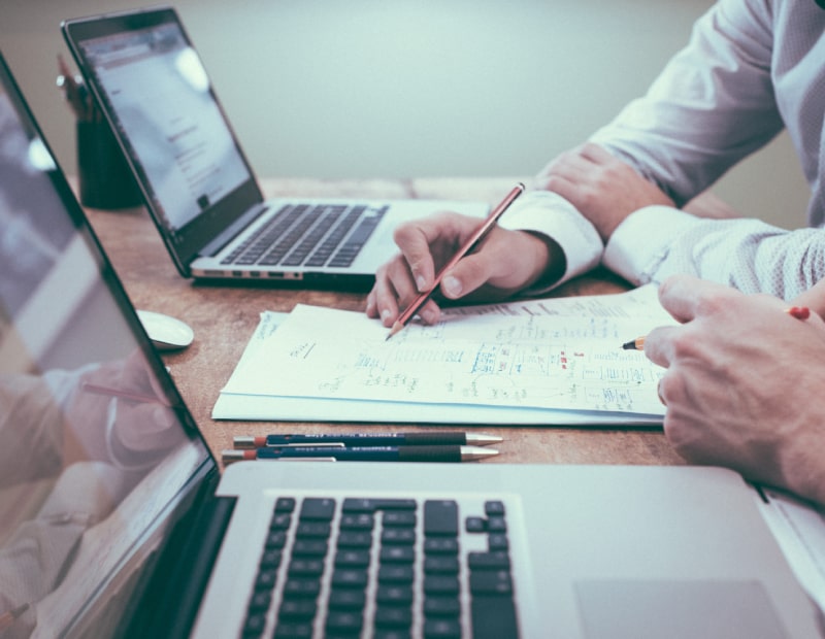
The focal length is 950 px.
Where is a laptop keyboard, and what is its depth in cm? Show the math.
Location: (309, 237)
Opposite edges: (221, 262), (388, 208)
Size in the image = sqrt((388 - 221)**2 + (262 - 208)**2) = 176 px
True size ~ 13.3 cm
Depth = focal length * true size / size in the image = 950 * 13.3 / 176 = 71.8 cm
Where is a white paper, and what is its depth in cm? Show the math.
Location: (455, 364)
Opposite edges: (232, 376), (656, 367)
Size in the image = sqrt((656 - 232)**2 + (376 - 367)**2) = 424 px
True size ~ 24.0 cm
Depth = focal length * true size / size in the image = 950 * 24.0 / 424 = 53.8 cm
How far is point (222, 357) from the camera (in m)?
0.57
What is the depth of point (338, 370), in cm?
53.4
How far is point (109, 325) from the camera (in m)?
0.43
